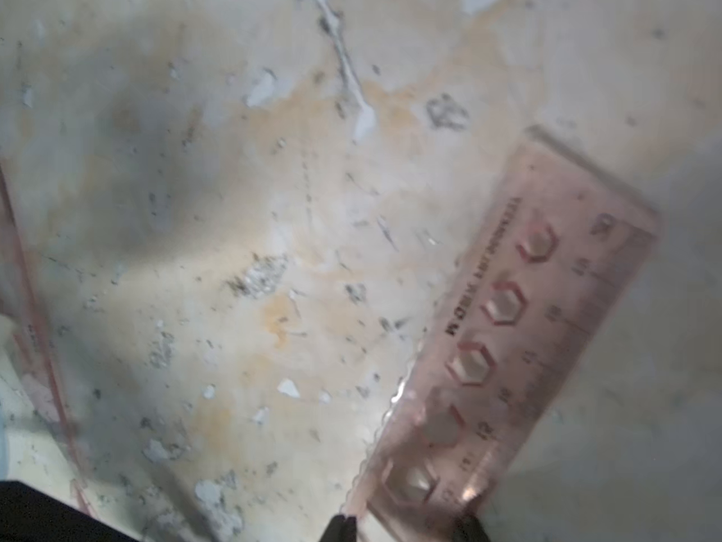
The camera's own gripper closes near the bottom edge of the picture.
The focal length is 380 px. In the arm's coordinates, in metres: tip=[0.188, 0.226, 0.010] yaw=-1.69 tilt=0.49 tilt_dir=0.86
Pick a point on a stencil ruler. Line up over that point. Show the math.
Stencil ruler: pixel (530, 320)
Spot straight below the gripper: (407, 522)
Offset right in the image ~ 0.027 m
Offset up in the image ~ 0.053 m
Image right, in the arm's axes = (cos(yaw), sin(yaw)) = (cos(-1.69), sin(-1.69)) = (-0.119, -0.993)
Image up, in the arm's axes = (-sin(yaw), cos(yaw)) = (0.993, -0.119)
Move = offset right * image right + offset up * image up = 0.027 * (-0.119, -0.993) + 0.053 * (0.993, -0.119) = (0.049, -0.033) m
Goal = tip + move = (0.188, 0.226) + (0.049, -0.033) = (0.237, 0.193) m
Length of the move = sqrt(0.049**2 + (-0.033)**2) = 0.059 m
Lined up before the move (within 0.02 m)? 0.059 >= 0.02, so no
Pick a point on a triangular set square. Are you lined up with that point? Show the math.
Triangular set square: pixel (12, 284)
Spot straight below the gripper: (407, 522)
Offset right in the image ~ -0.185 m
Offset up in the image ~ 0.049 m
Image right, in the arm's axes = (cos(yaw), sin(yaw)) = (cos(-1.69), sin(-1.69)) = (-0.119, -0.993)
Image up, in the arm's axes = (-sin(yaw), cos(yaw)) = (0.993, -0.119)
Move = offset right * image right + offset up * image up = -0.185 * (-0.119, -0.993) + 0.049 * (0.993, -0.119) = (0.071, 0.178) m
Goal = tip + move = (0.188, 0.226) + (0.071, 0.178) = (0.259, 0.404) m
Length of the move = sqrt(0.071**2 + 0.178**2) = 0.192 m
Lined up (within 0.02 m)? 0.192 >= 0.02, so no
